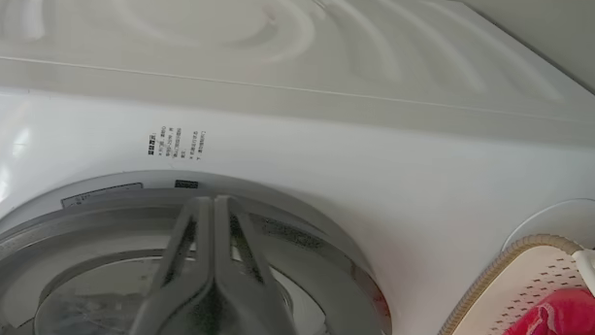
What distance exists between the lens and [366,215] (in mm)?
479

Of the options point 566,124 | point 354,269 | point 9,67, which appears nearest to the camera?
point 9,67

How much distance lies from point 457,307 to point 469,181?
6.73 inches

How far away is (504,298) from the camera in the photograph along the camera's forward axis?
554 mm

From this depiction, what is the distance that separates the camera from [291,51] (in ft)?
1.752

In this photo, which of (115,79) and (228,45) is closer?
(115,79)

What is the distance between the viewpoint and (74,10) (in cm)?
50.8

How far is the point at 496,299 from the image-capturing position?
557 millimetres

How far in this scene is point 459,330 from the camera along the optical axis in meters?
0.584

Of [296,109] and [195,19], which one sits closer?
[296,109]

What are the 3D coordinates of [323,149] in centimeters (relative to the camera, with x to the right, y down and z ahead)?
(2.1, -1.5, 43.5)

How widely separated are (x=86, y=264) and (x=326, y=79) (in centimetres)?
30.1

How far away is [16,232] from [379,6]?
606mm

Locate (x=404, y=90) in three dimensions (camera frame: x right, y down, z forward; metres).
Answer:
(0.104, -0.076, 0.513)

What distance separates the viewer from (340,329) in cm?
49.9

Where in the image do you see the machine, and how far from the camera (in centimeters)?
[200,38], 51.1 centimeters

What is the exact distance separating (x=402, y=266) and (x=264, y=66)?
251 mm

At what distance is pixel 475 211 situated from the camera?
0.501 metres
